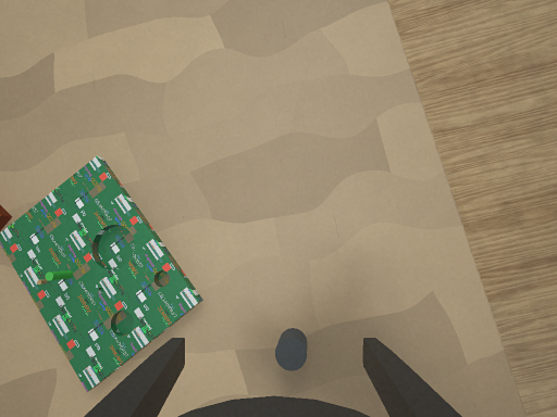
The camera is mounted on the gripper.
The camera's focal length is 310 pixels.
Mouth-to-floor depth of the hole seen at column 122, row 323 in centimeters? 0.7
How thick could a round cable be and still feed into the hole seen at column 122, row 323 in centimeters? 2.3
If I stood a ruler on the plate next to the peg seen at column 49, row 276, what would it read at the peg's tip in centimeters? 2.3
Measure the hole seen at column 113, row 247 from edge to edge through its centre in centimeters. 4.3
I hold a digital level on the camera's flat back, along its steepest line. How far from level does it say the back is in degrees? 10
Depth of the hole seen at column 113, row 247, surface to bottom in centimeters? 0.9
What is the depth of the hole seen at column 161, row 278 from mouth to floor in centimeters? 0.8
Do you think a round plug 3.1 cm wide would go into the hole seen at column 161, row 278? No
